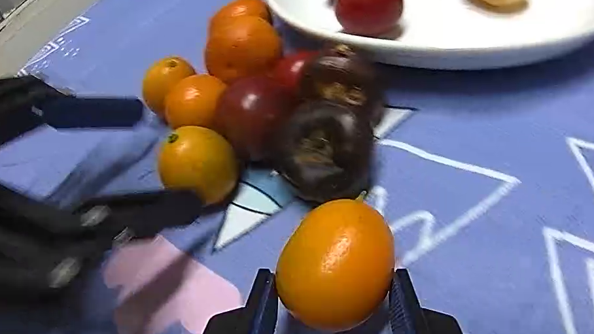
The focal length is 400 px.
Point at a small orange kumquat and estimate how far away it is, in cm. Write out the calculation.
Pixel: (335, 264)
Endpoints: (300, 322), (377, 210)
Span in pixels = sqrt((377 - 300)**2 + (322 - 210)**2) = 136 px
True span ~ 4.0 cm
Depth = focal length * true span / span in pixels = 400 * 4.0 / 136 = 11.8 cm
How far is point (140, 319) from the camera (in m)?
0.153
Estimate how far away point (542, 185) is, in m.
0.151
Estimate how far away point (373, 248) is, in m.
0.111
